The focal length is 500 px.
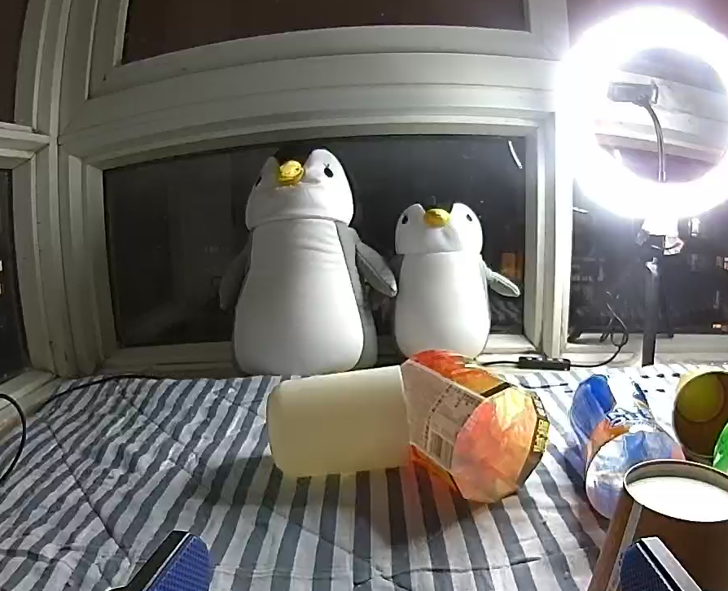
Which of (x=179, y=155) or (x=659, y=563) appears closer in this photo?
(x=659, y=563)

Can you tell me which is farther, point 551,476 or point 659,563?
point 551,476

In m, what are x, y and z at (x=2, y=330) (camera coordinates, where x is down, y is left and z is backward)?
(0.022, 0.533, -0.597)

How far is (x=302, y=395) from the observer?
0.34m

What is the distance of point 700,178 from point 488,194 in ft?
0.95

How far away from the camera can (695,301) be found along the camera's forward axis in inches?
26.96

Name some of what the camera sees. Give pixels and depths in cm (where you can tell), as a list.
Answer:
- blue-labelled bottle (618, 440): 25.6 cm
- ring light (663, 115)
- cream cup (337, 432): 32.8 cm
- orange bottle (475, 432): 27.9 cm
- brown paper cup (696, 545): 12.5 cm

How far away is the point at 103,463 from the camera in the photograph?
369 mm

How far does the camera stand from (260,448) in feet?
1.28

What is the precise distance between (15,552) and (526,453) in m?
0.35

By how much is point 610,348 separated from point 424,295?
0.28 m

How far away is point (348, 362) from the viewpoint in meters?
0.58

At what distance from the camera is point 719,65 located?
431 millimetres

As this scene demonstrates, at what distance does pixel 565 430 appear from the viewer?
0.39 m

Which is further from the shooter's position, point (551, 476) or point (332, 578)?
point (551, 476)

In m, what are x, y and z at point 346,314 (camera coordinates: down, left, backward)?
(0.022, 0.020, -0.576)

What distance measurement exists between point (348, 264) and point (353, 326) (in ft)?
0.24

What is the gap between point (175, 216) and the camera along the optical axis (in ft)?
2.34
